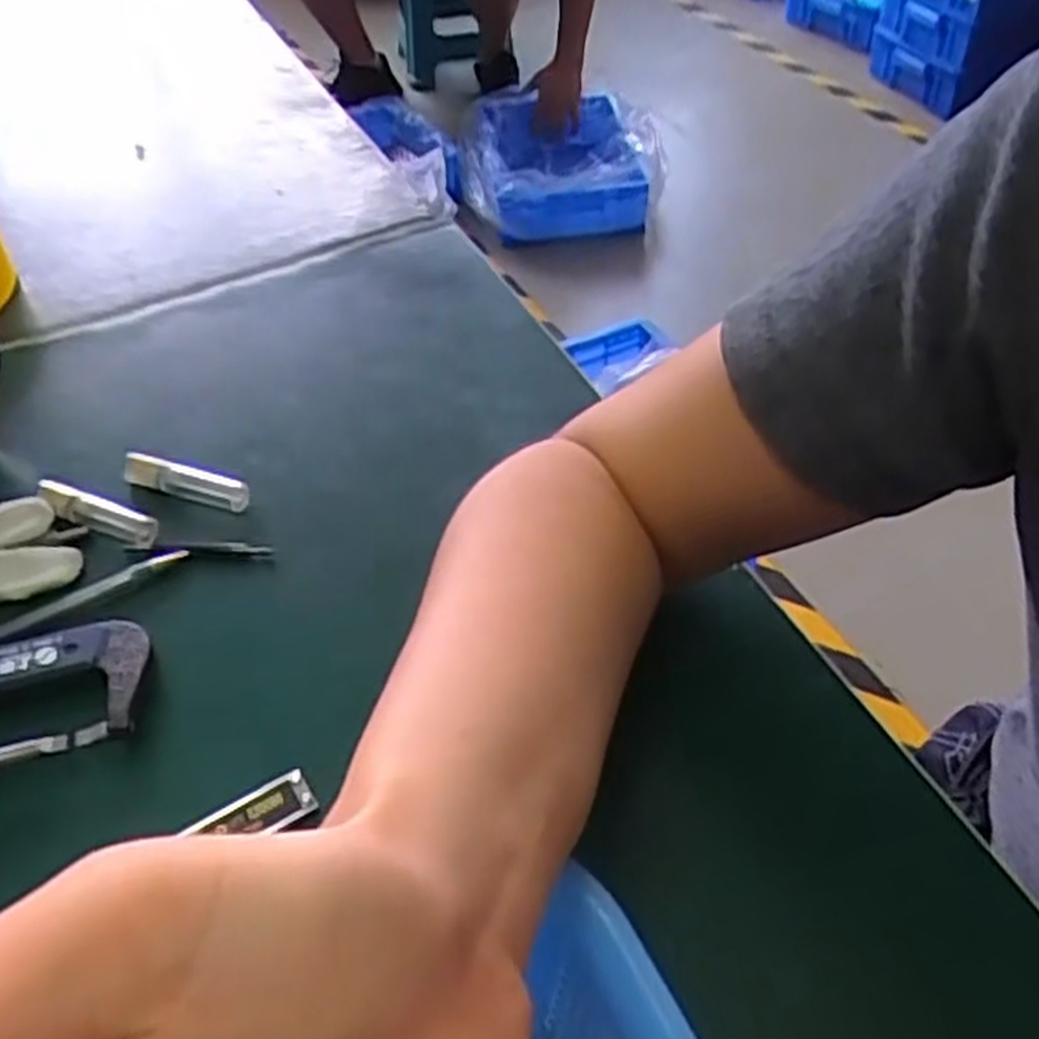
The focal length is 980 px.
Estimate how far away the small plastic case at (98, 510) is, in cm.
41.5
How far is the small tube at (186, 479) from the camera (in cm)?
43.0
